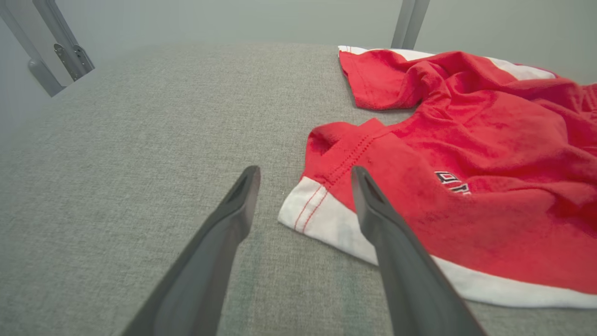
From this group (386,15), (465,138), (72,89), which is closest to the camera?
(465,138)

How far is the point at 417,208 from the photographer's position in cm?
12.7

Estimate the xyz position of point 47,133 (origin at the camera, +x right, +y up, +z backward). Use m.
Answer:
(-0.234, 0.023, -0.198)

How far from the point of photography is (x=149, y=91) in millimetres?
241

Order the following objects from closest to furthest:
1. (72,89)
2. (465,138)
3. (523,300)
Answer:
(523,300), (465,138), (72,89)

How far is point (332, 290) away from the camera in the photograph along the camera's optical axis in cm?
11.7

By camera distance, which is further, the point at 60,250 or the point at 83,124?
the point at 83,124

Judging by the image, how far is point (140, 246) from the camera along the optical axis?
0.422ft

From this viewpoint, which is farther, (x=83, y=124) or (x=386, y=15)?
(x=386, y=15)

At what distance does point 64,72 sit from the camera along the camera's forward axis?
0.68 m

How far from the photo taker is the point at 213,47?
1.092 feet

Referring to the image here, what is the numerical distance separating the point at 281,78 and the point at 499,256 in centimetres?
23.6

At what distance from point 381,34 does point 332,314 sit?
683mm

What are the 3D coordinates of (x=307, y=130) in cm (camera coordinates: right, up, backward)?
(0.7, 2.4, -19.3)

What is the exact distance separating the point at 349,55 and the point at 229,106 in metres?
0.17

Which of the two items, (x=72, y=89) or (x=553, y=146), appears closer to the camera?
(x=553, y=146)

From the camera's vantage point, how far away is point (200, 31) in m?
0.64

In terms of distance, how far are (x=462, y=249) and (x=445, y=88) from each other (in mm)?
126

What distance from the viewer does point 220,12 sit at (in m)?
0.60

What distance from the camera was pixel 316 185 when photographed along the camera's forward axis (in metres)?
0.14

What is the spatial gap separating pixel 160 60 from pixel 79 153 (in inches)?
7.05

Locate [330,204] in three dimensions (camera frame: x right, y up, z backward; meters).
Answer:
(0.019, -0.028, -0.137)

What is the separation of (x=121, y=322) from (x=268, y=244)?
0.08m
